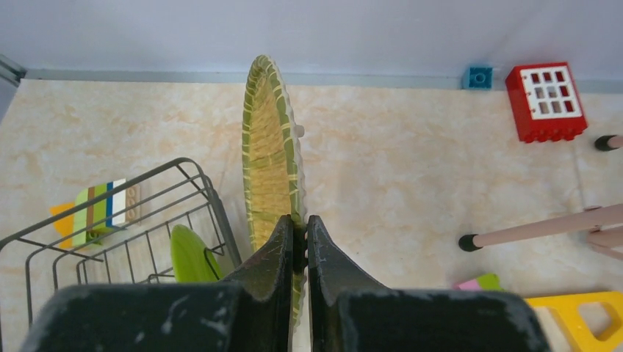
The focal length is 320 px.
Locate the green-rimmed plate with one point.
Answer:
(271, 154)

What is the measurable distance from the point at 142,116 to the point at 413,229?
44.9 centimetres

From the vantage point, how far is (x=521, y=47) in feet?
1.334

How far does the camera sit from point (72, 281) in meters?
0.434

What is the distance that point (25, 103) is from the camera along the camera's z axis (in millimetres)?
560

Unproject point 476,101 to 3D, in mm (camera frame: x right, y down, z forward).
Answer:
(229, -107, 440)

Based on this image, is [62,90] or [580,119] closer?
[580,119]

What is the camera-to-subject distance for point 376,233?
0.399 metres

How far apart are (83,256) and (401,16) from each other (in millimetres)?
526

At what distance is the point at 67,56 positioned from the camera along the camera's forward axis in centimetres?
54.5

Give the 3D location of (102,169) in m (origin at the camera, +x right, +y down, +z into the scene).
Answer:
(-0.325, -0.013, 0.489)

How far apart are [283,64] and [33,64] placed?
479mm

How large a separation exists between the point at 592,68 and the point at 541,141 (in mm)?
134

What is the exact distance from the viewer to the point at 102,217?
0.425m

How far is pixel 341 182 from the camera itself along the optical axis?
0.428 m

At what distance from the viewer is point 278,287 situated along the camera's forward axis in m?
0.071

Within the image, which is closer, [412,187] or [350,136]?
[412,187]

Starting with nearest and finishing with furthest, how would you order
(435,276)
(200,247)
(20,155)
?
(200,247) < (435,276) < (20,155)
